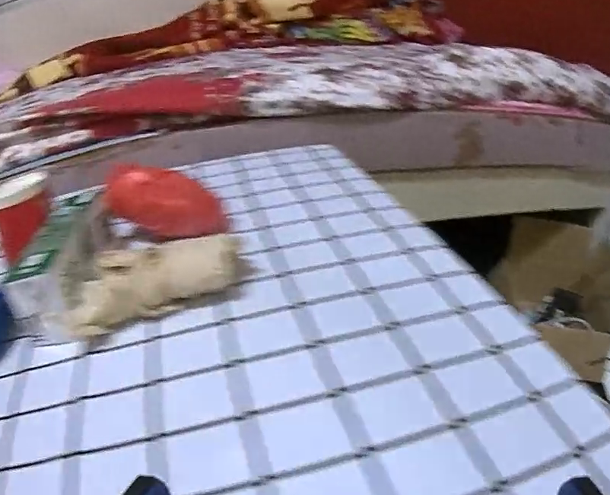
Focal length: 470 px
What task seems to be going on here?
A gripper seems to be about to handle or tidy the items on the table.
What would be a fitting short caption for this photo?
Assorted items on a checked tabletop
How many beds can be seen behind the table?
One bed
Tell me the distance from the camera to the checked table at pixel (297,407). Roughly is fine. Don't use digits.
eight inches
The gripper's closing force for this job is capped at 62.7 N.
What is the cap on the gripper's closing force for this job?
The closing force is capped at 62.7 N.
Could you estimate how far the spot at pixel (142,48) is from the camera? Roughly is fine. Don't use digits.
fifty-five inches
What depth does the camera see the red cup at pixel (19,214) at? Roughly is fine. Don't use digits.
twelve inches
